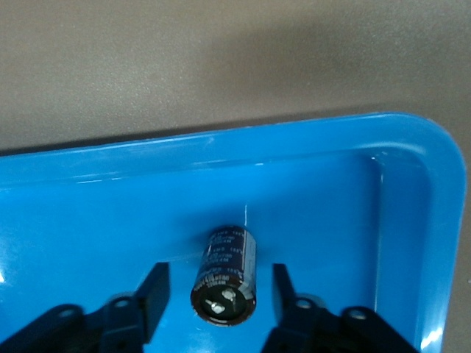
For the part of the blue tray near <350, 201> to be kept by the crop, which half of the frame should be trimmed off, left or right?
left
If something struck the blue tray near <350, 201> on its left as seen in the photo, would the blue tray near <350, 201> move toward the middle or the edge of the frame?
the edge
